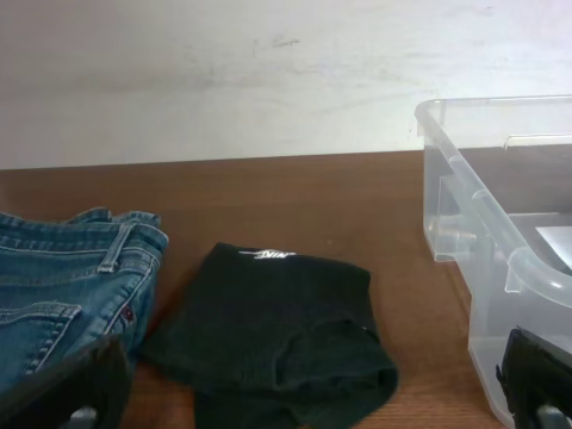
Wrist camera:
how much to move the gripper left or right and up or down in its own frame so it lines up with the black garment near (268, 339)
You'd move 0.035 metres left and 0.125 metres down.

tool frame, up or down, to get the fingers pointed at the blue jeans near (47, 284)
Go down.

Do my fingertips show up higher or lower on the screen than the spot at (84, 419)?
In the image, the fingertips appear higher than the spot at (84, 419).

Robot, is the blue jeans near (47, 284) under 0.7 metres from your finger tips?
Yes.

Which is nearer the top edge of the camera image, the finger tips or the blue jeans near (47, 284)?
The blue jeans near (47, 284) is closer to the top edge than the finger tips.

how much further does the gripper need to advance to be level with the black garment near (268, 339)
0.135 metres along the approach axis.

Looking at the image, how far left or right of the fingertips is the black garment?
About 0.035 metres left, I think.

